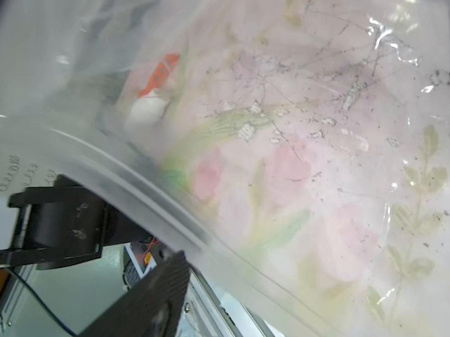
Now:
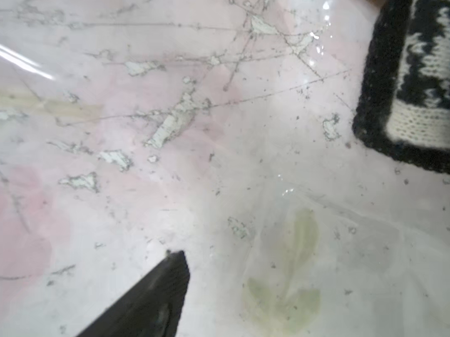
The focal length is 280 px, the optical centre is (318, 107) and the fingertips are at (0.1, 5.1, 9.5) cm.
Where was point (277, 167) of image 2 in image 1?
[408, 107]
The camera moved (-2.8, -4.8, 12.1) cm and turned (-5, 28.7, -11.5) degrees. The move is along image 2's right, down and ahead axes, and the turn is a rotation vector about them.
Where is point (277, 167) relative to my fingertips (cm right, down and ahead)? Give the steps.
Match in image 1: (408, 107)
Lens distortion: small
With the camera's turn undone = (408, 107) rotated by (5, -28.7, 11.5) degrees = (266, 86)
Parallax in y = 86 − 167 = -81 px
Pixels from centre = 86 − 107 = -21 px
Depth = (focal length × move down − pixels from centre × move ahead) / parallax = (280 × (-4.8) − (-21) × 12.1) / (-81) = (-1344 − (-254.1)) / (-81) = -1089.9 / (-81) = 13.5 cm
Right of the camera ≈ -2.0 cm
Down from the camera ≈ 2.7 cm
Offset = (right, down, depth) − fingertips = (-2.0, 2.7, 13.5) − (0.1, 5.1, 9.5) = (-2.1, -2.4, 4.0) cm
If I closed now, would that point be between the fingertips? no
